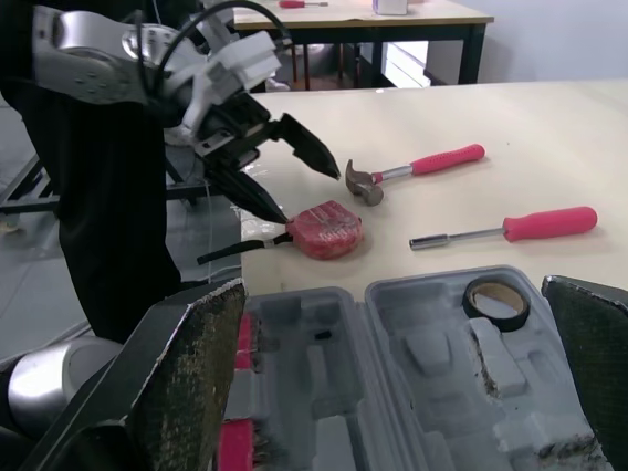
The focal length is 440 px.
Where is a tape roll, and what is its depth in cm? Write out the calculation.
Pixel: (492, 288)
Endpoints: (465, 290), (527, 317)
Apparent size = √((527 - 465)² + (317 - 290)²) = 68 px
Actual size ≈ 4.3 cm
Distance = focal length · actual size / apparent size = 440 · 4.3 / 68 = 27.8 cm
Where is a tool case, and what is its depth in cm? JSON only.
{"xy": [409, 417], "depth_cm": 22.7}
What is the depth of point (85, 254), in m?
0.78
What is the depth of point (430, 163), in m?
0.47
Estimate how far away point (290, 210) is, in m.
0.42
